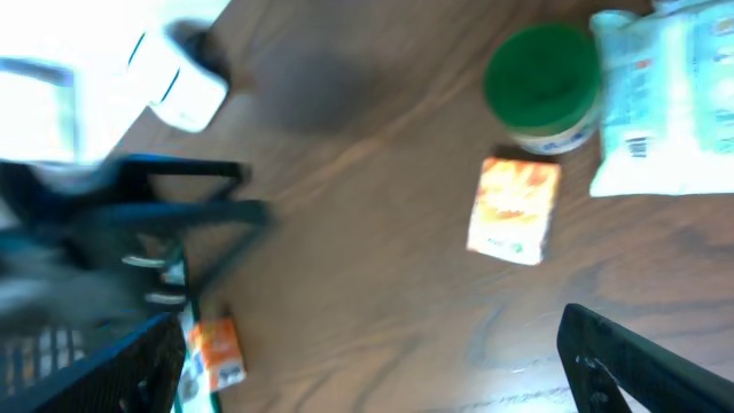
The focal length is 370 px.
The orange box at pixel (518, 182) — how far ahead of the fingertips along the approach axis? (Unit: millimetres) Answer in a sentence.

Projected onto the approach axis, the distance from the fingertips to the orange box at pixel (518, 182) comes to 184 millimetres.

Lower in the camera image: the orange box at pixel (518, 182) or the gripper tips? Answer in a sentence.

In the camera image, the gripper tips appear lower than the orange box at pixel (518, 182).

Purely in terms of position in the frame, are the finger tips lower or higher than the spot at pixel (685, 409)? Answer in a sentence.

The finger tips are higher in the frame.

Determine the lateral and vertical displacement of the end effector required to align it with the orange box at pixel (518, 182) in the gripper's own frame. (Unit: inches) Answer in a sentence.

To center the orange box at pixel (518, 182) on the tool axis, the gripper moves 4.5 inches right and 1.1 inches down.

